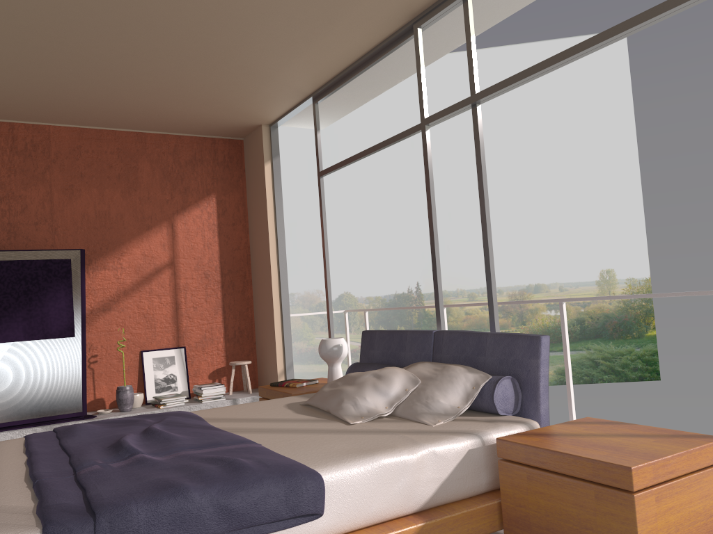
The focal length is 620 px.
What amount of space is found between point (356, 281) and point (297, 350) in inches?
138

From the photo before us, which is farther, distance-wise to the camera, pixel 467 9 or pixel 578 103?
pixel 578 103

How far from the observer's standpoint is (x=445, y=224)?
76.0ft

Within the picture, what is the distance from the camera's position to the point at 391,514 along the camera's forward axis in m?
2.36

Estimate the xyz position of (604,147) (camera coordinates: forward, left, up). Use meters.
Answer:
(22.38, -8.97, 4.33)

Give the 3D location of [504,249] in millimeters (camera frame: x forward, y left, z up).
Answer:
(22784, -5460, 655)

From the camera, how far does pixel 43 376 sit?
552 centimetres

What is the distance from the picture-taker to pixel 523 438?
249 cm

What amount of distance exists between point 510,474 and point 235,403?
14.0 ft

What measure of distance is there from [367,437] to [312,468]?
0.48 meters

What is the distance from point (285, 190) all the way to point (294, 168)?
95 centimetres

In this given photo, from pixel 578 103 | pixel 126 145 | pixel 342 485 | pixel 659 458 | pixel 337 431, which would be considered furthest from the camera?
pixel 578 103

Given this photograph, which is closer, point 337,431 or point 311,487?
point 311,487

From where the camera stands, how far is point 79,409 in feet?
18.5

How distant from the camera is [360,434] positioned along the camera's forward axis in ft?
9.03

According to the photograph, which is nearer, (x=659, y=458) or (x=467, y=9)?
(x=659, y=458)

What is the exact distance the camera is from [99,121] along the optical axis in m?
6.20

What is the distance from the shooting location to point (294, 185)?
2415cm

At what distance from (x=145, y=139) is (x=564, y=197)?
18731 millimetres

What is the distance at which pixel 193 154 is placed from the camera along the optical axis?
22.5 ft

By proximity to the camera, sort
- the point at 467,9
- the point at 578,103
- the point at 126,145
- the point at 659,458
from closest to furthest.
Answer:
the point at 659,458
the point at 467,9
the point at 126,145
the point at 578,103

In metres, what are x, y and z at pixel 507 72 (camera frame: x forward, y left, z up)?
(23.06, -5.63, 7.27)

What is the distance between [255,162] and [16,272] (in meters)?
2.64
